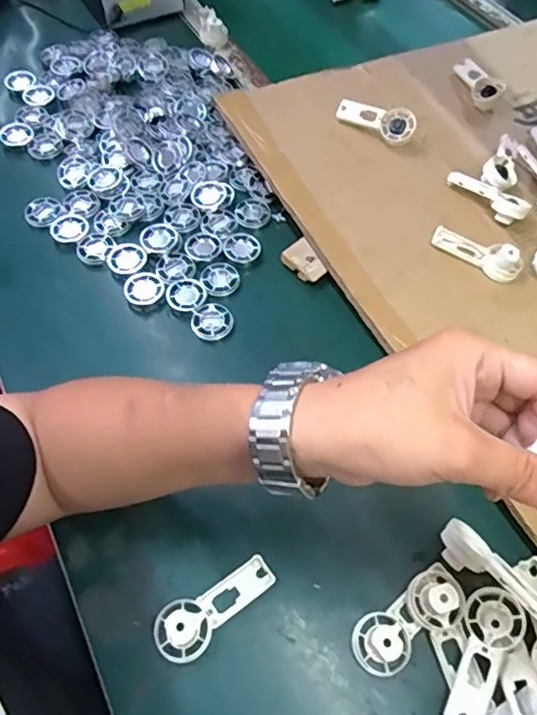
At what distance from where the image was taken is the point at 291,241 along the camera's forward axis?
618 mm

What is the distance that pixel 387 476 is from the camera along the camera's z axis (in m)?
0.25

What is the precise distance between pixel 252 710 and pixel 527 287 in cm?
46.1

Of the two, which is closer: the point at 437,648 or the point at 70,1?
the point at 437,648

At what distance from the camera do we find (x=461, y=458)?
243mm

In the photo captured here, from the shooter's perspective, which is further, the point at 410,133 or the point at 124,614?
the point at 410,133

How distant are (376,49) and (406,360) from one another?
2.566 ft

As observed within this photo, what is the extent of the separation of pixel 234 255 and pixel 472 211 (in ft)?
0.89

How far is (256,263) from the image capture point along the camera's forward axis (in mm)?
598

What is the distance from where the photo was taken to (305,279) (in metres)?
0.58

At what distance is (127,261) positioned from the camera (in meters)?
0.58

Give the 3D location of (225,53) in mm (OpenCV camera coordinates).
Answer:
(-63, -440, 808)

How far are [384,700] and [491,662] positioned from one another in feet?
0.26

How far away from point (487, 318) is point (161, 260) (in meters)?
0.33

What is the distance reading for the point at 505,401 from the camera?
288 mm

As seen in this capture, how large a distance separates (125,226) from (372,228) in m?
0.27

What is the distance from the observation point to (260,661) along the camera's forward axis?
41.2 centimetres

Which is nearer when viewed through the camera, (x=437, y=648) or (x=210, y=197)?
(x=437, y=648)

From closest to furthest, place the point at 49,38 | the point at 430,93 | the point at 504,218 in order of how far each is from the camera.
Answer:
the point at 504,218
the point at 430,93
the point at 49,38

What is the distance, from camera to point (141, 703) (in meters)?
0.40

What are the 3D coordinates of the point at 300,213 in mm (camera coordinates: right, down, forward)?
(35, -156, 610)

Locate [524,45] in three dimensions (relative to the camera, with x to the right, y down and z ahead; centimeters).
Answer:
(37.0, -45.2, 80.8)

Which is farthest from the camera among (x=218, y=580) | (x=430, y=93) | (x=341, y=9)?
(x=341, y=9)
